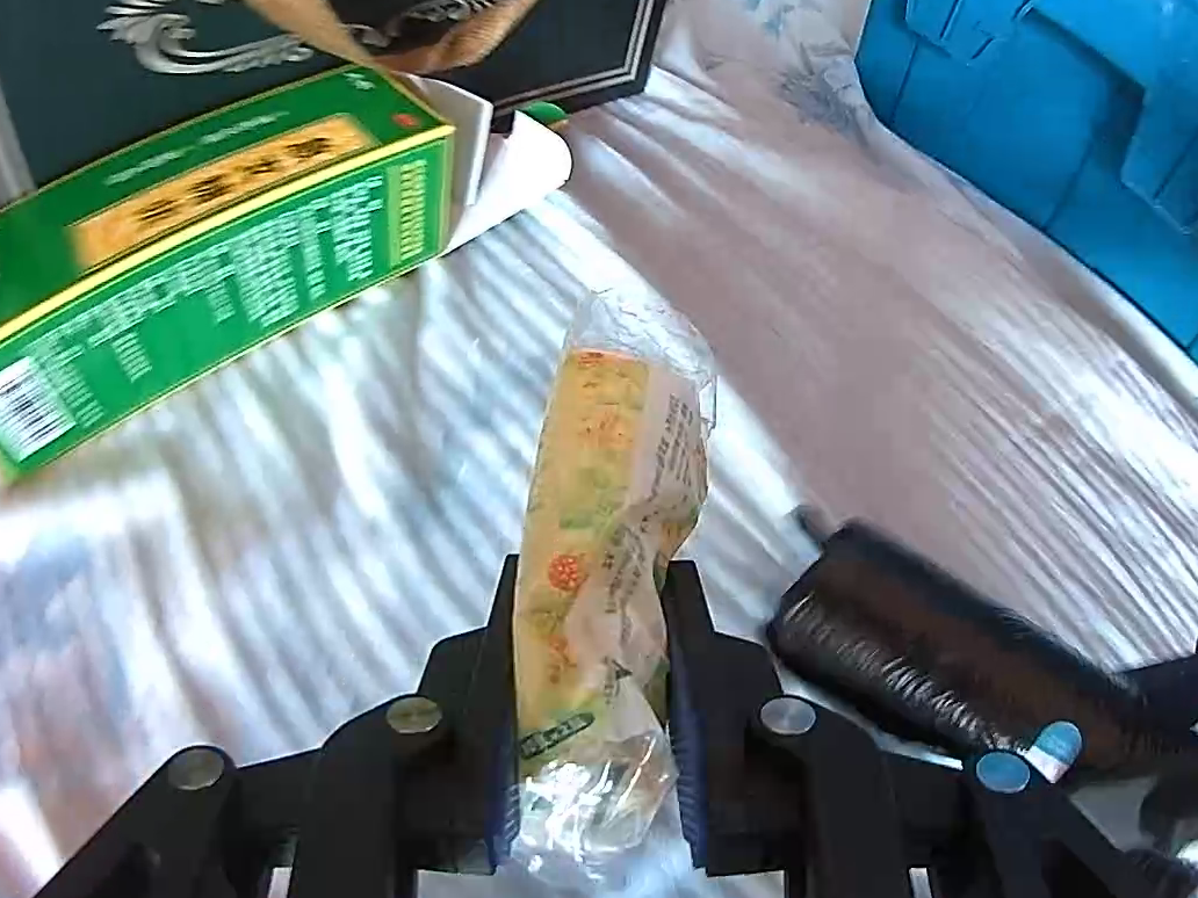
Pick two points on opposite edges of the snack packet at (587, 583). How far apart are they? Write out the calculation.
Physical span ≈ 2.1 cm
Edge pixels: (518, 576), (659, 592)
Span in the image = √((659 - 518)² + (592 - 576)²) = 142 px
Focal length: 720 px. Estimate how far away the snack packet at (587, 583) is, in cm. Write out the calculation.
Distance = focal length · physical span / span in the image = 720 · 2.1 / 142 = 10.6 cm
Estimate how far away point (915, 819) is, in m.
0.064
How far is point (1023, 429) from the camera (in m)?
0.228
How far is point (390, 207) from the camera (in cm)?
18.4
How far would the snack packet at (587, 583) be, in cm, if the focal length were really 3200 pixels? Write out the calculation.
Distance = focal length · physical span / span in the image = 3200 · 2.1 / 142 = 47.3 cm
